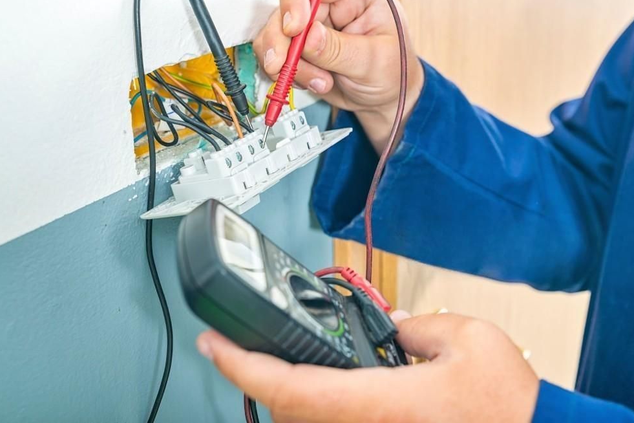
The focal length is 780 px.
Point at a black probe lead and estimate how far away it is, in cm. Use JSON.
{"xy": [214, 42], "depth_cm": 49.5}
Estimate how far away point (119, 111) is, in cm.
45.1
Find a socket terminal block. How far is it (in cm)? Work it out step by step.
Location: (247, 165)
Endpoints: (141, 216), (349, 129)
Apparent size = sqrt((349 - 141)**2 + (216 - 129)**2) = 225 px
True size ~ 14.0 cm
Depth = focal length * true size / apparent size = 780 * 14.0 / 225 = 48.5 cm
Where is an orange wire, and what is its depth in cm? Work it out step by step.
Location: (230, 108)
Endpoints: (214, 83), (243, 136)
Apparent size = sqrt((243 - 214)**2 + (136 - 83)**2) = 60 px
True size ~ 4.0 cm
Depth = focal length * true size / apparent size = 780 * 4.0 / 60 = 52.0 cm
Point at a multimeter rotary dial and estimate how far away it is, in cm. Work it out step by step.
Location: (315, 301)
Endpoints: (288, 274), (338, 326)
Apparent size = sqrt((338 - 288)**2 + (326 - 274)**2) = 72 px
True size ~ 3.7 cm
Depth = focal length * true size / apparent size = 780 * 3.7 / 72 = 40.1 cm
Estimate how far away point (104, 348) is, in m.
0.461
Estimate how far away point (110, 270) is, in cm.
45.6
